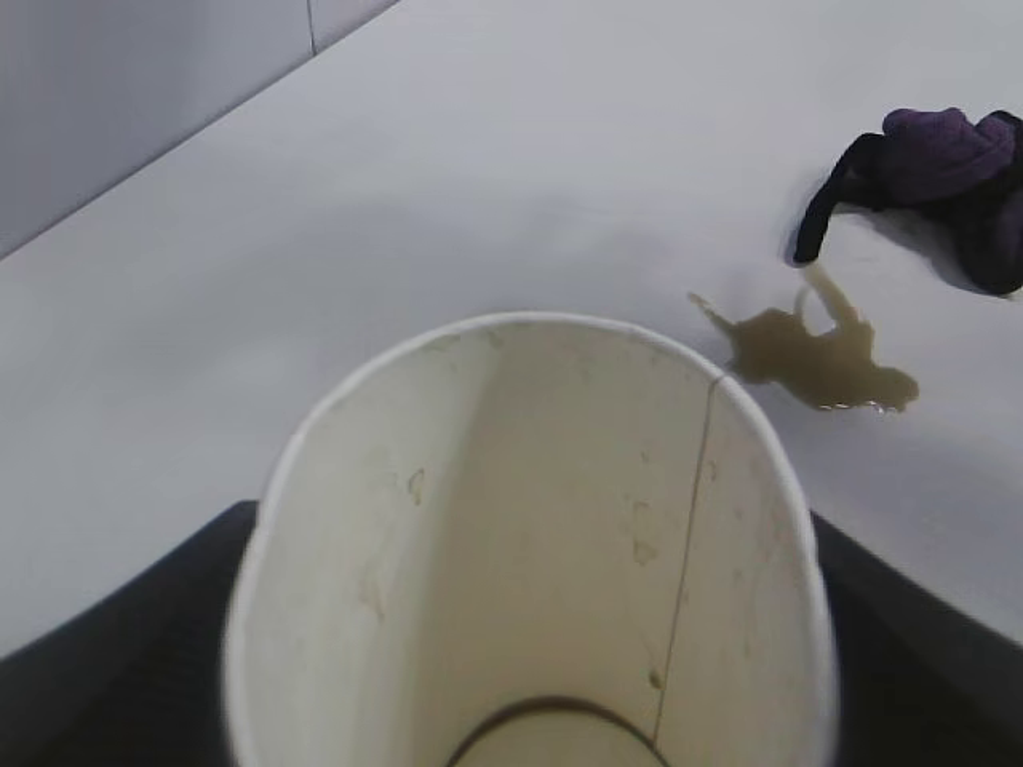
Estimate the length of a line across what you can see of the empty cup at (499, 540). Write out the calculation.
Actual span ~ 7.2 cm
Opposite edges: (251, 540), (814, 540)
Span in pixels = 814 - 251 = 563 px
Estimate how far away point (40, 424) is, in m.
0.283
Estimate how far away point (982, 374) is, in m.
0.304
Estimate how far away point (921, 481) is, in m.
0.277
